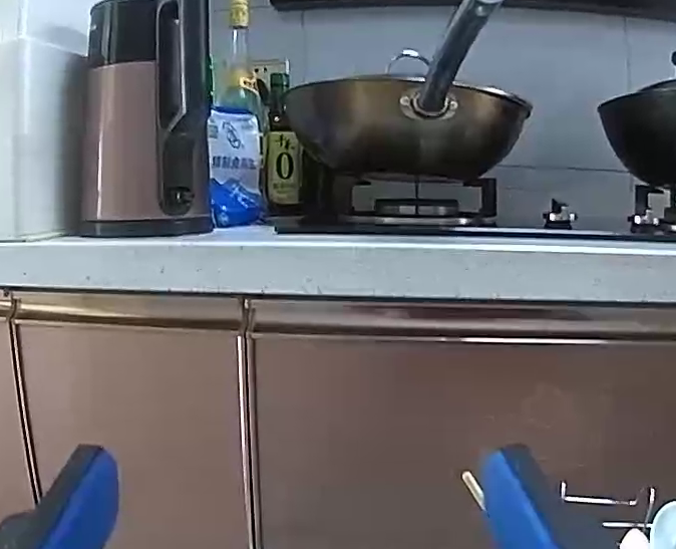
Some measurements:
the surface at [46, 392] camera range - 599 millimetres
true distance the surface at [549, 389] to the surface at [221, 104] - 604 millimetres
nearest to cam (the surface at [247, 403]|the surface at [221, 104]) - the surface at [247, 403]
